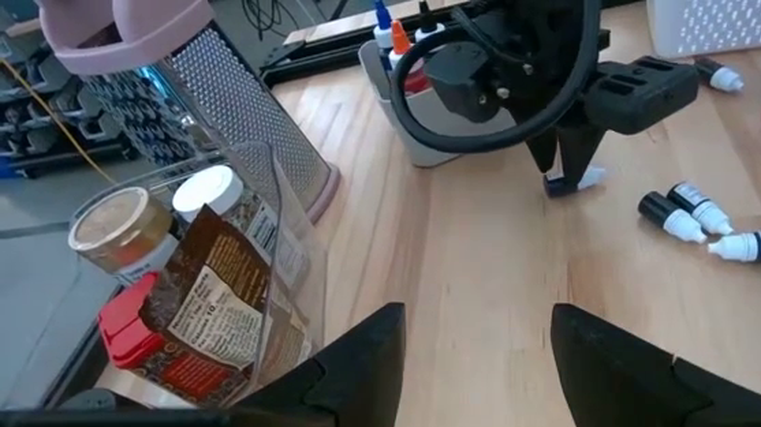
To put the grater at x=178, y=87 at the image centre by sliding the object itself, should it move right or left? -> right
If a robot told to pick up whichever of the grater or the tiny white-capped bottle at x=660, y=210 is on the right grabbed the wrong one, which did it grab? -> the grater
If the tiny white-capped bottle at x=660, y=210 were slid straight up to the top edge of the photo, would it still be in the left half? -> no
